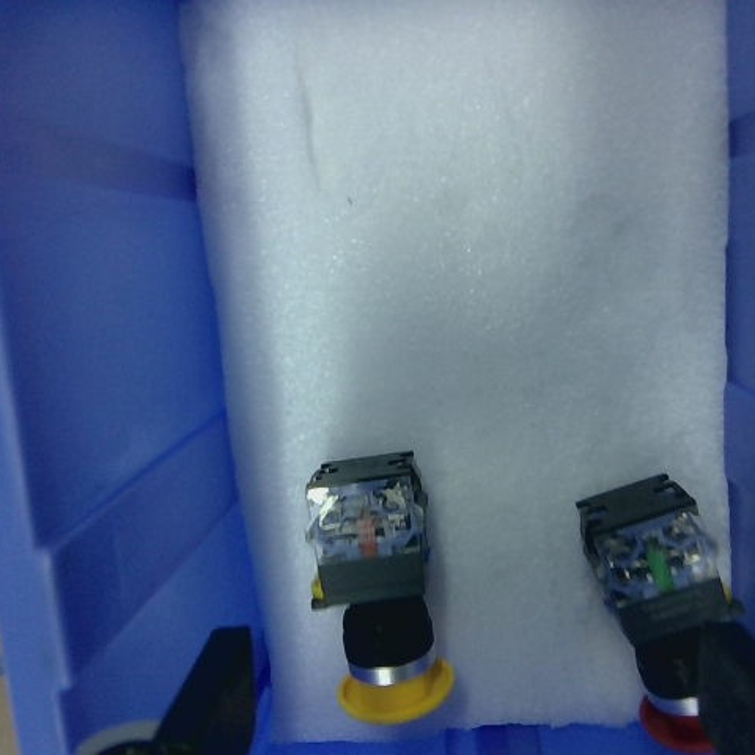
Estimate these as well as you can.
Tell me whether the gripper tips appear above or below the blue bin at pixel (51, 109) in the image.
Below.
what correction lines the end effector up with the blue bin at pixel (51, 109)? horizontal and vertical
9.5 centimeters to the left / 11.8 centimeters up.
